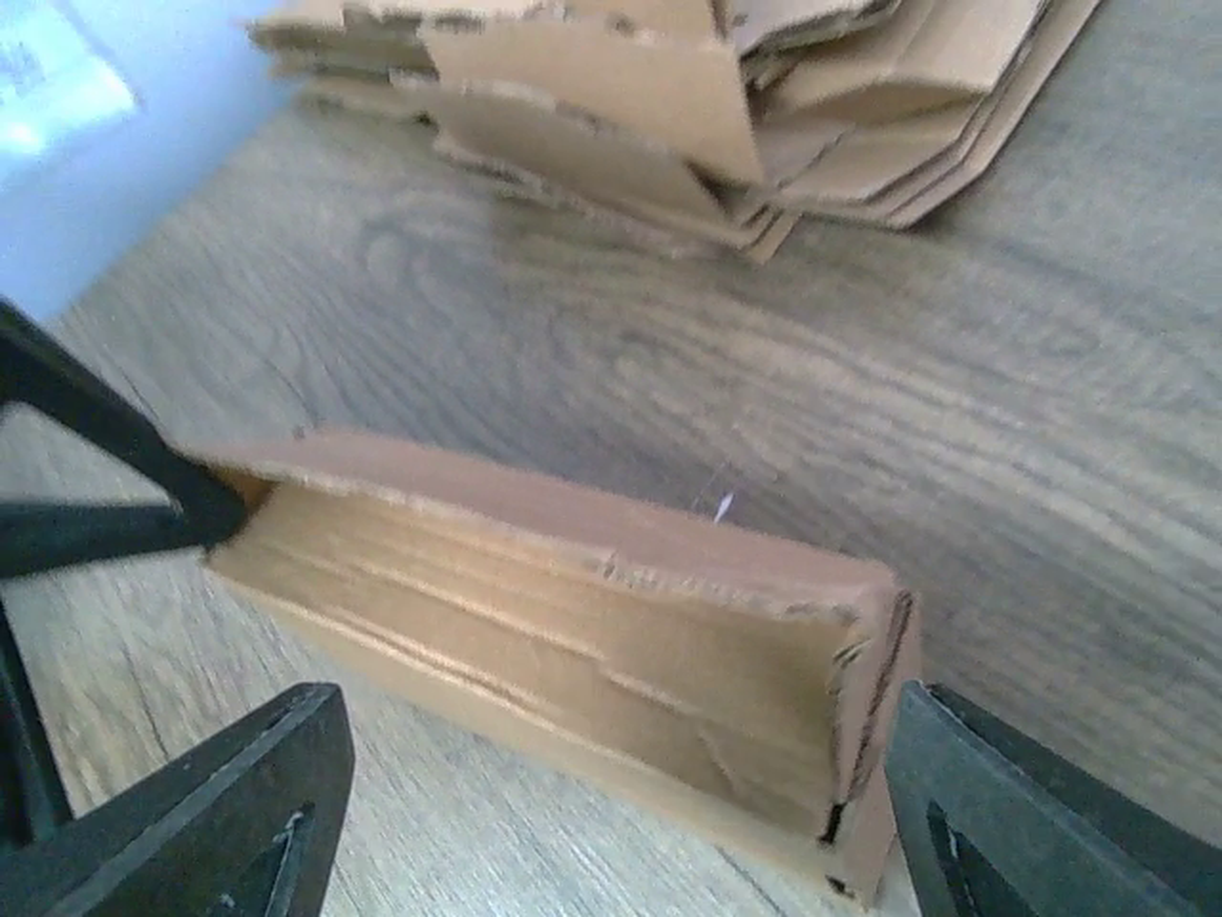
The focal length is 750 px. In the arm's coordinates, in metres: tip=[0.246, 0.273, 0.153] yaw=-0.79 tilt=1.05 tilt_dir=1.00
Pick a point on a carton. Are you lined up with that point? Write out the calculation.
Carton: pixel (701, 667)
Going straight down, the gripper lands at: (709, 785)
Gap right in the picture ≈ -0.001 m
Gap up in the picture ≈ 0.022 m
Picture right, in the arm's axes = (cos(yaw), sin(yaw)) = (cos(-0.79), sin(-0.79)) = (0.704, -0.710)
Picture up, in the arm's axes = (-sin(yaw), cos(yaw)) = (0.710, 0.704)
Move = gap right × picture right + gap up × picture up = -0.001 × (0.704, -0.710) + 0.022 × (0.710, 0.704) = (0.015, 0.016) m
Target = tip + move = (0.246, 0.273) + (0.015, 0.016) = (0.261, 0.289) m
Length of the move = √(0.015² + 0.016²) = 0.022 m
Lined up (within 0.02 m)? 0.022 ≥ 0.02, so no
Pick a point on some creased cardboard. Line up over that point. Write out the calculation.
Creased cardboard: pixel (944, 52)
Going straight down, the gripper lands at: (709, 785)
Gap right in the picture ≈ 0.099 m
Gap up in the picture ≈ 0.273 m
Picture right, in the arm's axes = (cos(yaw), sin(yaw)) = (cos(-0.79), sin(-0.79)) = (0.704, -0.710)
Picture up, in the arm's axes = (-sin(yaw), cos(yaw)) = (0.710, 0.704)
Move = gap right × picture right + gap up × picture up = 0.099 × (0.704, -0.710) + 0.273 × (0.710, 0.704) = (0.264, 0.122) m
Target = tip + move = (0.246, 0.273) + (0.264, 0.122) = (0.510, 0.395) m
Length of the move = √(0.264² + 0.122²) = 0.291 m
Lined up before moving (within 0.02 m)? 0.291 ≥ 0.02, so no
